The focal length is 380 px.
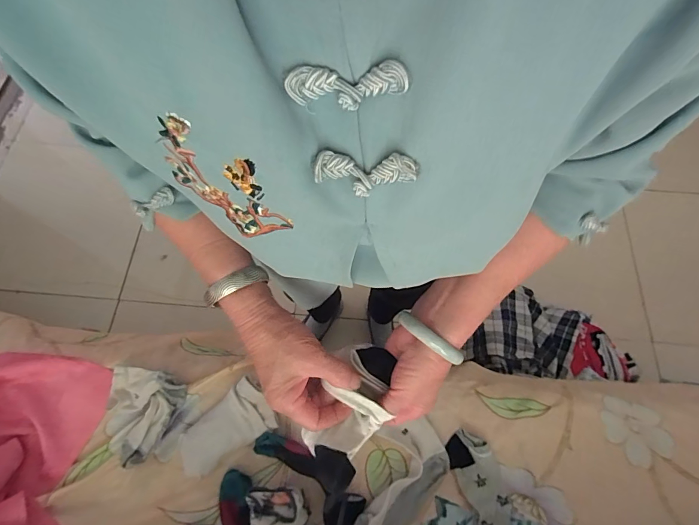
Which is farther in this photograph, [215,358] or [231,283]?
[215,358]

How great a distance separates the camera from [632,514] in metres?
0.582

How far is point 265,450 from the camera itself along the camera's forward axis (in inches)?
23.86

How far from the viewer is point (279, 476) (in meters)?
0.611

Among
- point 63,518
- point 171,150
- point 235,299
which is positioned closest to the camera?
point 171,150

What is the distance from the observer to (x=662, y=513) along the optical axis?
0.583 metres

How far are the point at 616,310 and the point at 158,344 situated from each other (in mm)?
1425

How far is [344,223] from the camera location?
8.75 inches

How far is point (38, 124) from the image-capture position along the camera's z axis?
1472mm

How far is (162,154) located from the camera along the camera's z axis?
23.2 centimetres

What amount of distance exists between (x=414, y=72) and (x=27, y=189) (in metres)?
1.738

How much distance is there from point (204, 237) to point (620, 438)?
2.353 ft

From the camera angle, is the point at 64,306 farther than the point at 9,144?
No

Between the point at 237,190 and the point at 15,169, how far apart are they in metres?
1.682

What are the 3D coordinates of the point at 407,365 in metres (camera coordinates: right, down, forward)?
(0.054, 0.096, 0.352)

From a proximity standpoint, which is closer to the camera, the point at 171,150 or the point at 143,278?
the point at 171,150

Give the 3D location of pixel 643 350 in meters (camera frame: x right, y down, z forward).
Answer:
(0.937, 0.281, 1.206)

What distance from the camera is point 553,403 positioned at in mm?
657

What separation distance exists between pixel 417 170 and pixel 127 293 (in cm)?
131.0

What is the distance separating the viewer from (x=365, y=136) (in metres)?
0.185

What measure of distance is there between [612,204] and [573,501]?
0.534 metres

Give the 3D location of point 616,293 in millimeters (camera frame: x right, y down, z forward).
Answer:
(945, 111, 1339)

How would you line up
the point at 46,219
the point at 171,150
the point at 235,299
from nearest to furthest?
1. the point at 171,150
2. the point at 235,299
3. the point at 46,219
